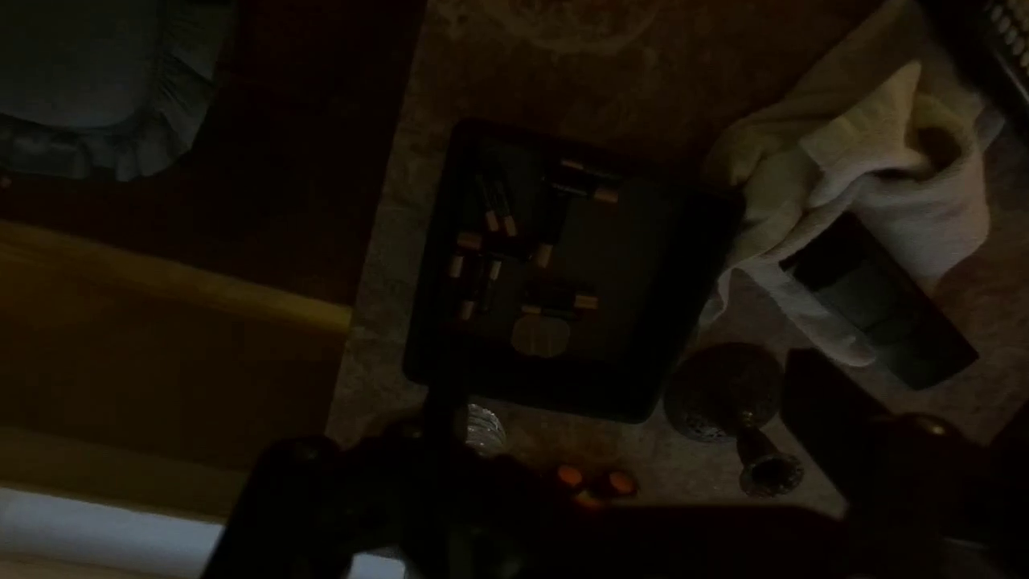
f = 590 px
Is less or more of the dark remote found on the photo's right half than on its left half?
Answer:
more
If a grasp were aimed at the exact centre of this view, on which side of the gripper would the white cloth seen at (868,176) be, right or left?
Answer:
right
